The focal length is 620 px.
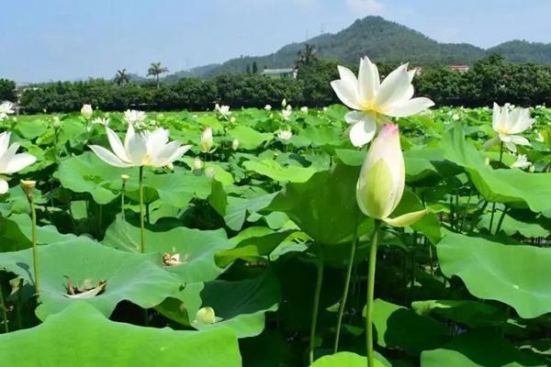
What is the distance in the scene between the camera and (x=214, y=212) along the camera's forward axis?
2.11 m

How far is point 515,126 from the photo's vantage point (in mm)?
1915

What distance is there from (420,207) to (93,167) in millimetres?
1350

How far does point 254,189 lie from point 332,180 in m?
1.36

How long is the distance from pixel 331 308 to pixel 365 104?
50 cm

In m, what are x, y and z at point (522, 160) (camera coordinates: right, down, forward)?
(0.93, -0.09, 2.33)

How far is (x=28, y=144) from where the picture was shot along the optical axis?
11.6 feet

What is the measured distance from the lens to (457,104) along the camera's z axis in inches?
1081

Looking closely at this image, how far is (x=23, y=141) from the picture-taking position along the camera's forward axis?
3734 mm

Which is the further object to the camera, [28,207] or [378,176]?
[28,207]

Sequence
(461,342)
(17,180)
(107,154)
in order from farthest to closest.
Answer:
1. (17,180)
2. (107,154)
3. (461,342)

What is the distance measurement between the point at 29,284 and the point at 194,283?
0.31 m

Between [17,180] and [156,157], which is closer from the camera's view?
[156,157]

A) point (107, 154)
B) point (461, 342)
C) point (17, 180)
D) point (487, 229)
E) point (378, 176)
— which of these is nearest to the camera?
point (378, 176)

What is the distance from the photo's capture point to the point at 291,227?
167cm

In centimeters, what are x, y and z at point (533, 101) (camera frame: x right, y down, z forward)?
(1112, -355, 2688)

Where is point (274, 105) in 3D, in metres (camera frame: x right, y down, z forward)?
(-0.06, -3.58, 28.75)

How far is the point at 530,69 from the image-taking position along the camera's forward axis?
2777 centimetres

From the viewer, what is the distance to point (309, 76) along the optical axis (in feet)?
106

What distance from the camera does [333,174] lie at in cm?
109

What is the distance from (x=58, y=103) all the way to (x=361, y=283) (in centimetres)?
2917

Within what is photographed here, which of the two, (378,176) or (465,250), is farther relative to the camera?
(465,250)

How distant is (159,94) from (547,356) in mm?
30355
